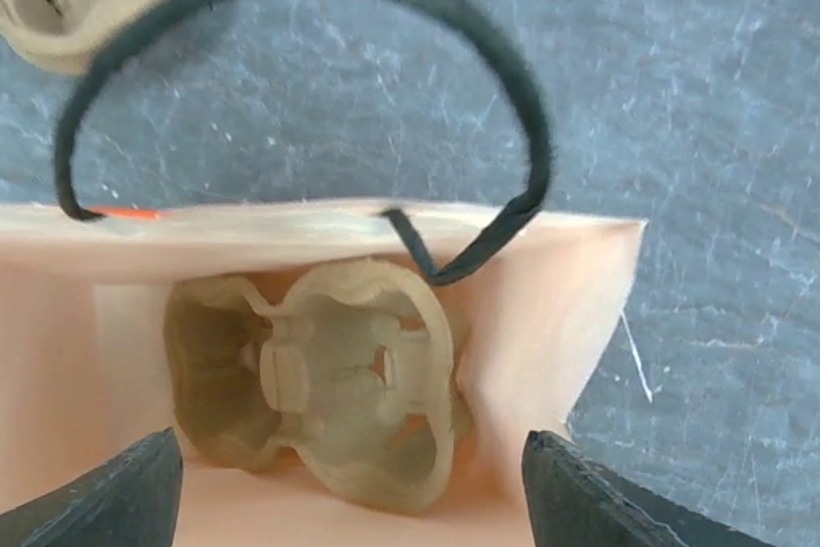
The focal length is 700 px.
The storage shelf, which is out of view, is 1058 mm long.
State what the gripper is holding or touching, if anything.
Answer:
Nothing that can be seen.
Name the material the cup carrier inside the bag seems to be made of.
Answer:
Molded paper pulp.
Along the direction of approach, how far does the pulp cup carrier located at <323, 383> lie ahead of the tips (mm)? No need to be exact. Say it as you would aloud.
Answer:
One hundred twenty-three millimetres
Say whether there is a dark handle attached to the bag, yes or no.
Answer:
Yes, there is.
Is the pulp cup carrier located at <323, 383> leftward or rightward of the gripper?
Answer:
Left
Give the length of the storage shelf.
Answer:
1058 mm
